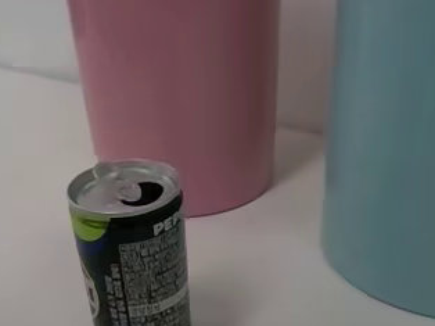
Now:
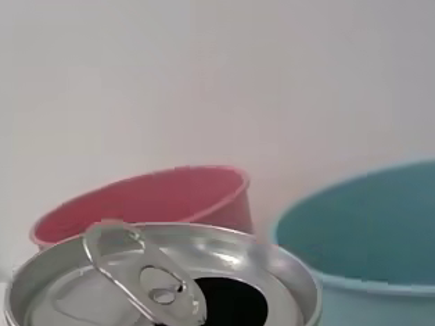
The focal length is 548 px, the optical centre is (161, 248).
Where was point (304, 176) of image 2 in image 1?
out of view
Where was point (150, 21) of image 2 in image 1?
out of view
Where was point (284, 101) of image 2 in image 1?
out of view
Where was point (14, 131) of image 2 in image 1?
out of view
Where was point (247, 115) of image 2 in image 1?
out of view
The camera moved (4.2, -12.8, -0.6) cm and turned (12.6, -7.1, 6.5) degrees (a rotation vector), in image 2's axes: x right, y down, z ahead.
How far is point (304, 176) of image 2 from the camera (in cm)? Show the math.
In image 1: out of view, so can't triangulate
Estimated depth ≈ 46.6 cm
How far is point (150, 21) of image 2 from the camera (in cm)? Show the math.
In image 1: out of view, so can't triangulate
Estimated depth ≈ 50.5 cm
